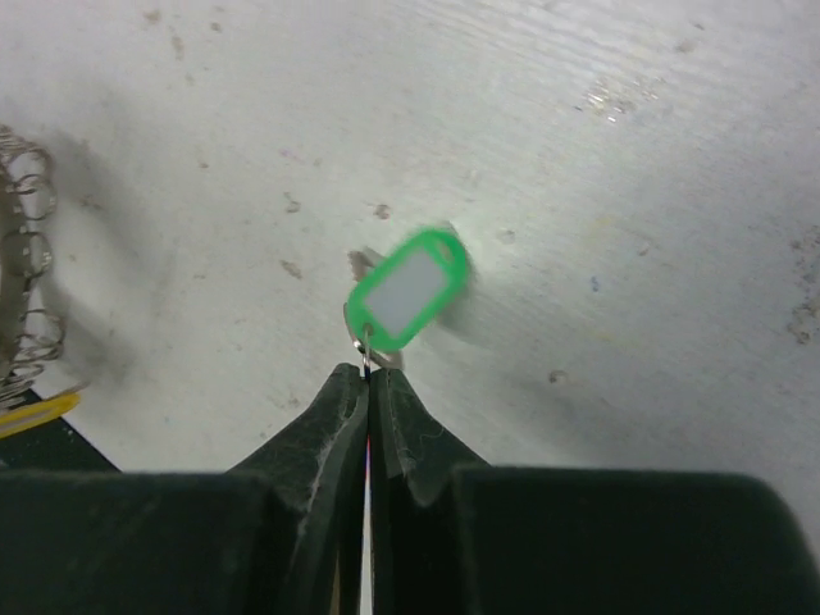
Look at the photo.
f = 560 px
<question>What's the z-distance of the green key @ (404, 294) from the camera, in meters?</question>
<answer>approximately 0.171 m</answer>
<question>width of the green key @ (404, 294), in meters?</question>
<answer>approximately 0.024 m</answer>
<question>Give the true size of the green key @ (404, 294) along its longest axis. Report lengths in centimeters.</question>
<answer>approximately 4.5 cm</answer>
